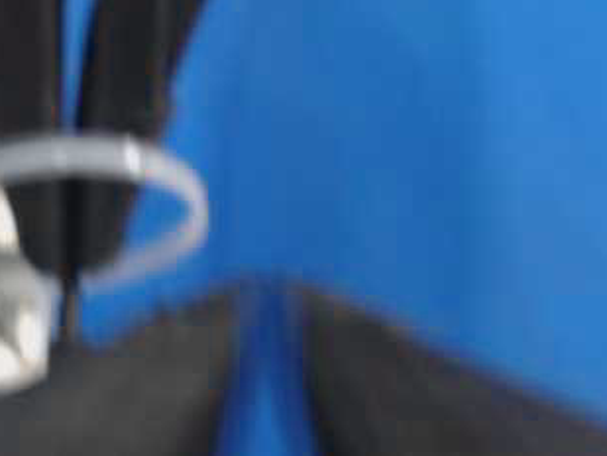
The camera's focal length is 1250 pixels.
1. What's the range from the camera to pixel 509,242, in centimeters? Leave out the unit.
27.8
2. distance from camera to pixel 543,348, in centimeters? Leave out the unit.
26.4
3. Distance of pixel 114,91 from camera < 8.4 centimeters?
no
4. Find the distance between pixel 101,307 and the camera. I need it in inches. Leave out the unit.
9.9
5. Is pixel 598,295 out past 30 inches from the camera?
no
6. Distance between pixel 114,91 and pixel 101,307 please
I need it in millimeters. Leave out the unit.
80
